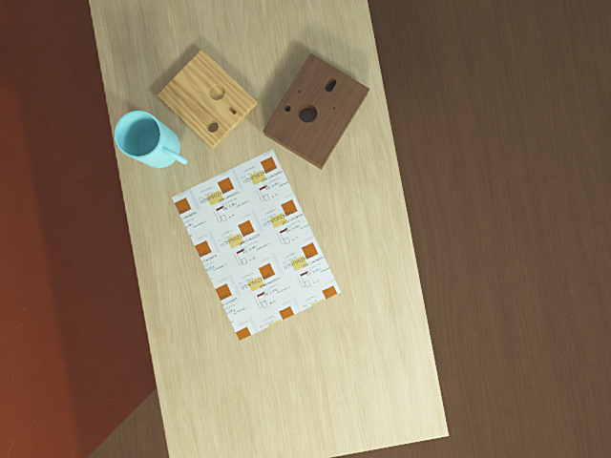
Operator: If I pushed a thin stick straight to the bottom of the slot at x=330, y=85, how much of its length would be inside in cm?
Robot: 3
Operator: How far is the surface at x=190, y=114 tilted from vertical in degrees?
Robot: 90
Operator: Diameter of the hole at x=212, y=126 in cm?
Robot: 2
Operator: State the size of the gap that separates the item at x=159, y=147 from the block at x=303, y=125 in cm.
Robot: 14
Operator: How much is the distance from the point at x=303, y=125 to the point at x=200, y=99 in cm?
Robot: 20
